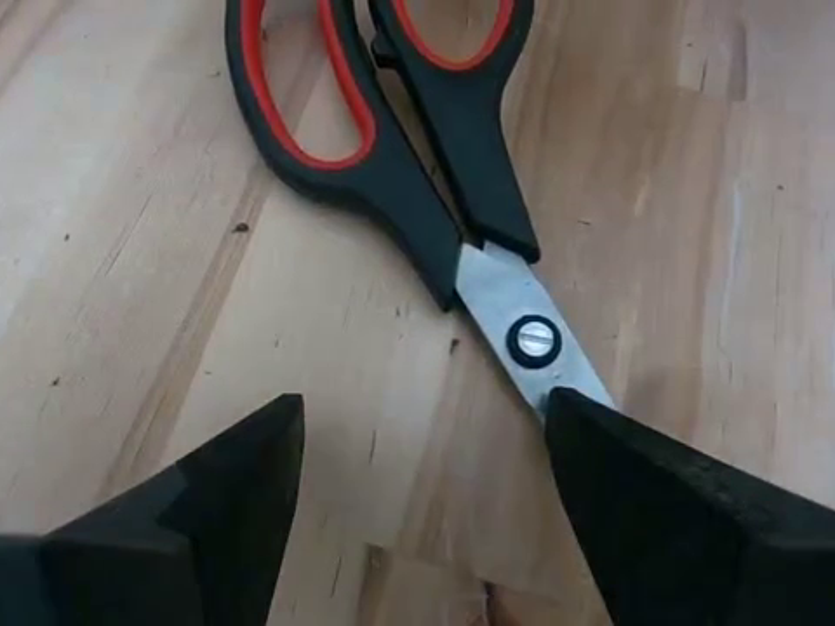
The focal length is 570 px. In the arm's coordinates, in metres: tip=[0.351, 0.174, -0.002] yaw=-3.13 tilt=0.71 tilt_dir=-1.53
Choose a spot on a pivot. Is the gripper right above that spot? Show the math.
Pivot: at (534, 341)
Spot straight below the gripper: (425, 415)
Gap right in the image ~ 0.022 m
Gap up in the image ~ 0.014 m
Image right, in the arm's axes = (cos(yaw), sin(yaw)) = (cos(-3.13), sin(-3.13)) = (-1.000, -0.012)
Image up, in the arm's axes = (-sin(yaw), cos(yaw)) = (0.012, -1.000)
Move = gap right * image right + gap up * image up = 0.022 * (-1.000, -0.012) + 0.014 * (0.012, -1.000) = (-0.022, -0.014) m
Goal = tip + move = (0.351, 0.174) + (-0.022, -0.014) = (0.329, 0.160) m
Distance to move = sqrt((-0.022)**2 + (-0.014)**2) = 0.026 m
Lined up (within 0.02 m)? 0.026 >= 0.02, so no
